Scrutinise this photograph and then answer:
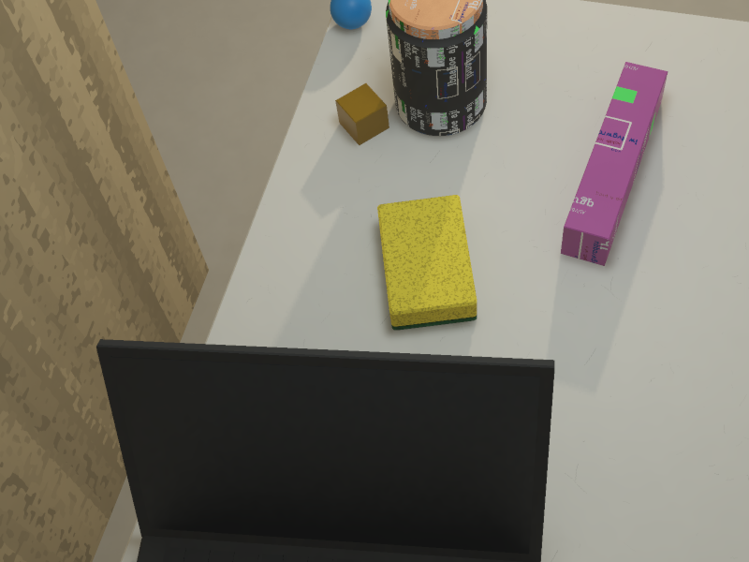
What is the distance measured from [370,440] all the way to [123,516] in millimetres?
1012

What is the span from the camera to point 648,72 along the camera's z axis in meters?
0.982

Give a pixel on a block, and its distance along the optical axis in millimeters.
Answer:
(362, 113), 997 millimeters

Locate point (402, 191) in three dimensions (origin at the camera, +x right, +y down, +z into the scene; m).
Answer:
(0.025, -0.082, 0.991)

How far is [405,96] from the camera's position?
98.5 centimetres

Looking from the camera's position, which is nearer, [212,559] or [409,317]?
[212,559]

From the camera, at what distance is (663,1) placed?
6.853 feet

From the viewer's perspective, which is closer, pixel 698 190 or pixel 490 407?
pixel 490 407

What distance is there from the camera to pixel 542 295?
0.923m

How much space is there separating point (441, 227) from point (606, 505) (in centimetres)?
27.1

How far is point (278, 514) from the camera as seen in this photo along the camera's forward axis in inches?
31.44

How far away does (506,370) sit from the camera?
69.4 cm

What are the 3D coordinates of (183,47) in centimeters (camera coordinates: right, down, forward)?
(-37.8, -46.4, 213.7)

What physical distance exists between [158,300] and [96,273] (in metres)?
0.226

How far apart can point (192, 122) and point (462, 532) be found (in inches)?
55.19

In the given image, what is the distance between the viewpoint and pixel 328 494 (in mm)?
779

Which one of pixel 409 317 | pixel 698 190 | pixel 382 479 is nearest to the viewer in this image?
pixel 382 479

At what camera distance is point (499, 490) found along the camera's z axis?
75.6cm
